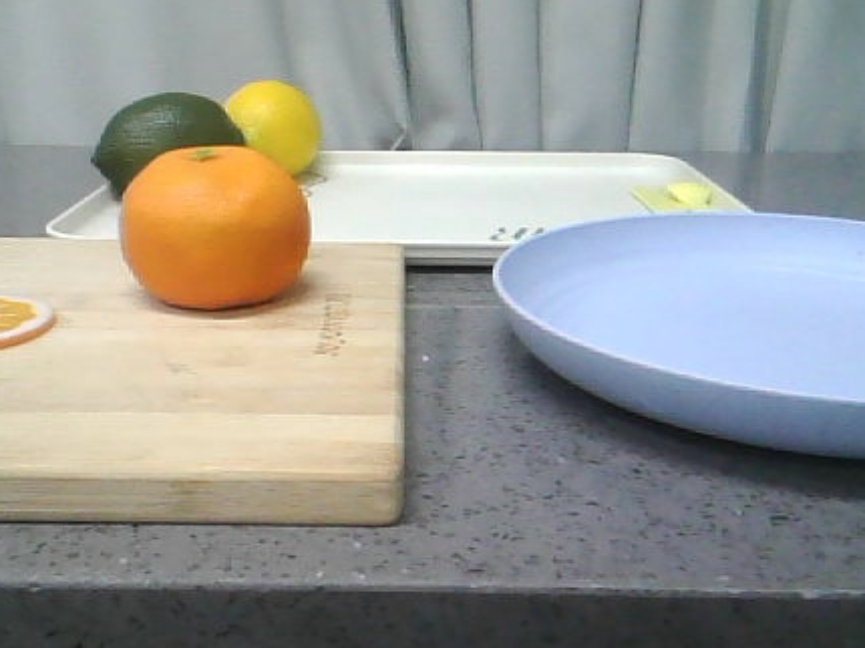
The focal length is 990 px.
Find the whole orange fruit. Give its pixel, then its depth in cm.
(204, 228), 35.6 cm
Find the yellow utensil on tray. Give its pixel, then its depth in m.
(678, 196), 0.604 m
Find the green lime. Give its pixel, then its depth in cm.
(145, 127), 58.5 cm
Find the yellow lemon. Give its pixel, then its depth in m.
(276, 119), 0.641 m
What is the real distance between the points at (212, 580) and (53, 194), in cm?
71.0
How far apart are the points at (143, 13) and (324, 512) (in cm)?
66.9
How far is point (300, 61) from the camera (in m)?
0.840
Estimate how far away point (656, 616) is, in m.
0.245
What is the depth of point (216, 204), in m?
0.357
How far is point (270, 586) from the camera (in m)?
0.245
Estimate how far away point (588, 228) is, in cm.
44.8
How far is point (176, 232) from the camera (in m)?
0.356
